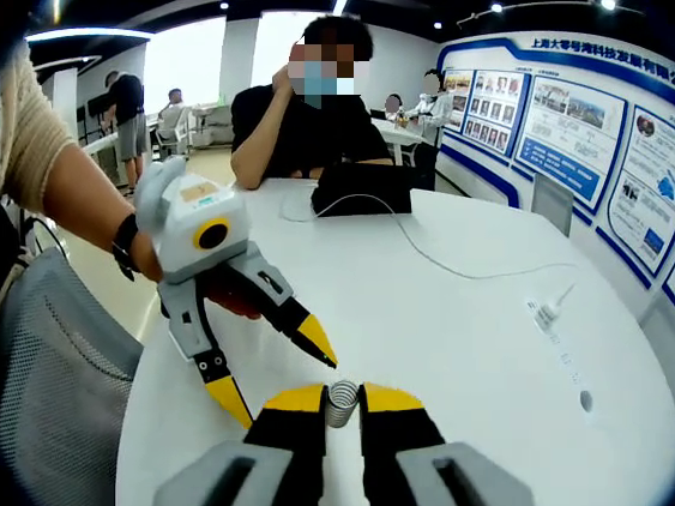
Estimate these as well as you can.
Question: What's the range from the camera to the spot at [454, 417], in inches? Just the number.
Answer: 8.0

Question: What's the range from the camera to the spring at pixel [343, 407], in inches? Just the number.
Answer: 4.2

Question: What's the range from the camera to the spot at [296, 377], in inches? Just the number.
Answer: 9.2

Question: What's the range from the camera to the spot at [468, 143], in inches? Just the number.
Answer: 116.6

Question: What's the range from the camera to the black bag at pixel [365, 188], in inches? Just the number.
Answer: 20.4

Question: What's the range from the camera to the person at pixel [313, 113], in inches? Just the number.
Answer: 24.5

Question: Would you say the spot at [464, 174] or the spot at [168, 422] is farther from the camera?
Answer: spot at [464, 174]

Question: Please report the distance between the lens and the spot at [401, 399]. Use inches. Just the number.
Answer: 3.2

